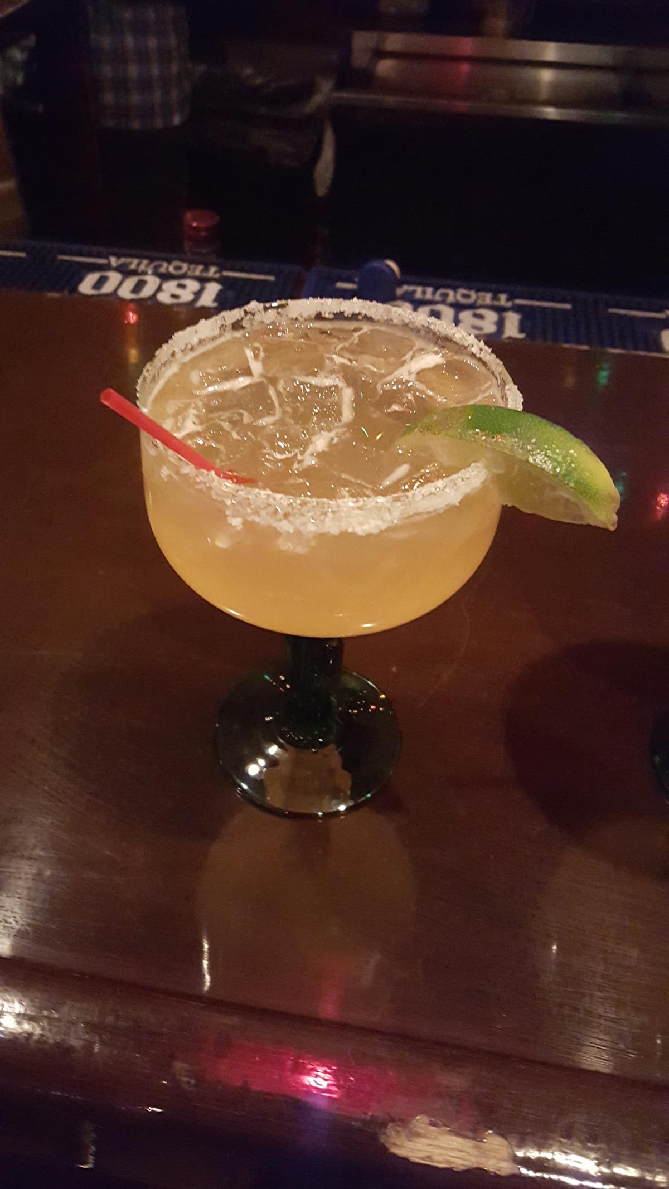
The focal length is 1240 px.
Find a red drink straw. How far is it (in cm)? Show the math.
Pixel: (164, 435)
Endpoints: (100, 394), (256, 481)
Size in the image = sqrt((256 - 100)^2 + (481 - 394)^2) = 179 px
Physical size ≈ 5.3 cm
Distance from the camera = focal length * physical size / size in the image = 1240 * 5.3 / 179 = 36.7 cm
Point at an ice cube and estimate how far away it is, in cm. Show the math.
Pixel: (459, 382)
Endpoints: (421, 376), (493, 387)
Size in the image = sqrt((493 - 421)^2 + (387 - 376)^2) = 73 px
Physical size ≈ 2.6 cm
Distance from the camera = focal length * physical size / size in the image = 1240 * 2.6 / 73 = 44.2 cm
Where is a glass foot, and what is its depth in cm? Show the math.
Pixel: (314, 758)
Endpoints: (216, 742), (397, 749)
Size in the image = sqrt((397 - 216)^2 + (749 - 742)^2) = 181 px
Physical size ≈ 7.0 cm
Distance from the camera = focal length * physical size / size in the image = 1240 * 7.0 / 181 = 48.0 cm
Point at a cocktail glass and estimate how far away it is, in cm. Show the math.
Pixel: (316, 577)
Endpoints: (305, 816), (327, 302)
Size in the image = sqrt((327 - 305)^2 + (816 - 302)^2) = 514 px
Physical size ≈ 16.6 cm
Distance from the camera = focal length * physical size / size in the image = 1240 * 16.6 / 514 = 40.0 cm
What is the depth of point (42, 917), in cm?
41.0
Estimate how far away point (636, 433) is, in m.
0.615
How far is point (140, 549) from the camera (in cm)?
54.6
